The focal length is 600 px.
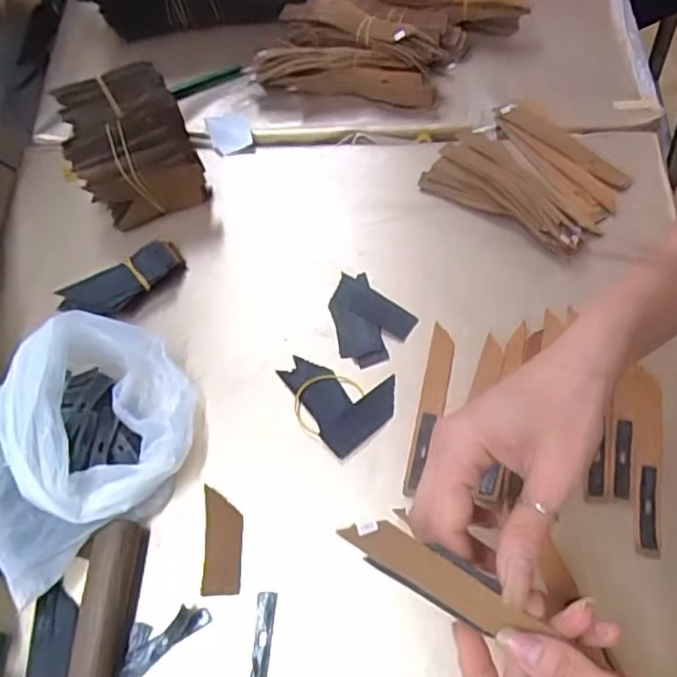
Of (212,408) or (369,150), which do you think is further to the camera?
(369,150)

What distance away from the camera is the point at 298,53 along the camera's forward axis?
0.527 m

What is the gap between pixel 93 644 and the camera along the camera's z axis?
0.336m

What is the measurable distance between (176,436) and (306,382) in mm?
88

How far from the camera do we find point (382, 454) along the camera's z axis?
1.259 ft

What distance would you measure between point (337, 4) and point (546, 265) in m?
0.296

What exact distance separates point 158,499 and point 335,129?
0.331 m

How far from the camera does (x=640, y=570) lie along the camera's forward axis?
0.327 m

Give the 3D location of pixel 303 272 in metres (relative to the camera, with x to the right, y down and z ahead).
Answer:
(-0.023, -0.047, 0.470)

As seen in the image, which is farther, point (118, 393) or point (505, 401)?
point (118, 393)

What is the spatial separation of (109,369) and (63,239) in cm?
16.6

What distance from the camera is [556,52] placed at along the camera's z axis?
549 mm

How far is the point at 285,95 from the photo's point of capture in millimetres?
547

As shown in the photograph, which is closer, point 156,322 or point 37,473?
point 37,473

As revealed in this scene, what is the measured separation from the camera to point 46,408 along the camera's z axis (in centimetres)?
36.4

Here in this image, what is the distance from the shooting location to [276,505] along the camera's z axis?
37.2 cm

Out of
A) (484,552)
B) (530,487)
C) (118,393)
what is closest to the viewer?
(530,487)

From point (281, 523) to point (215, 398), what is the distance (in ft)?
0.335

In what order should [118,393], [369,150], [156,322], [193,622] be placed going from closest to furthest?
[193,622], [118,393], [156,322], [369,150]

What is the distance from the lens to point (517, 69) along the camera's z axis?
21.47 inches

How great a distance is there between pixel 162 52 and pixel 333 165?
0.702 feet

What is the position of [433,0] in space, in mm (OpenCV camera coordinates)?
(85, -286, 542)

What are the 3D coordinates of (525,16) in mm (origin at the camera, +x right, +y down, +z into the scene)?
(168, -282, 547)
